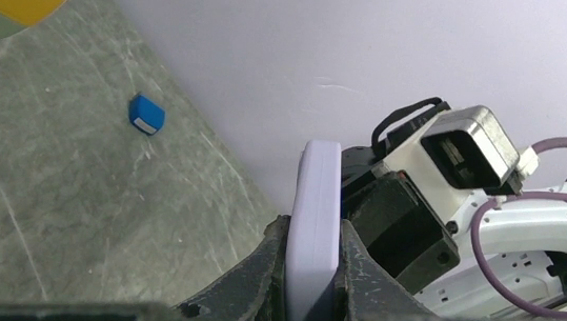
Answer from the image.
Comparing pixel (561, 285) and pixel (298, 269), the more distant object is pixel (561, 285).
